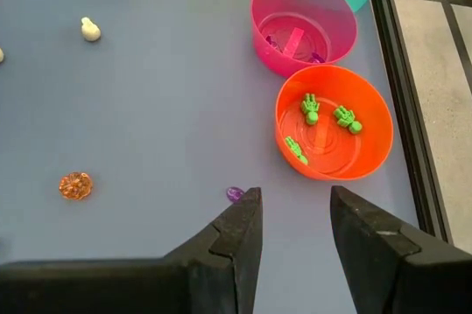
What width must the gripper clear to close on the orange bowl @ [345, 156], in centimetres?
Around 11.4cm
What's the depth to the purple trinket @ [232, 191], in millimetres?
Around 268mm
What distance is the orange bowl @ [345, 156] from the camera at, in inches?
Around 12.0in
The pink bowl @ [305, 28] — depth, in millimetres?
Around 348mm
